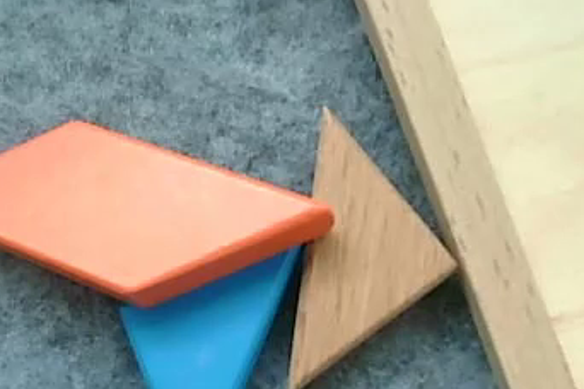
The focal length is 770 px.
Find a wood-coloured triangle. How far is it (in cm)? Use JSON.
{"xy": [379, 258], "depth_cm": 12.0}
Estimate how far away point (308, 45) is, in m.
0.134
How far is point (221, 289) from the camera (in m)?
0.124
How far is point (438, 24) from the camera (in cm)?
12.7
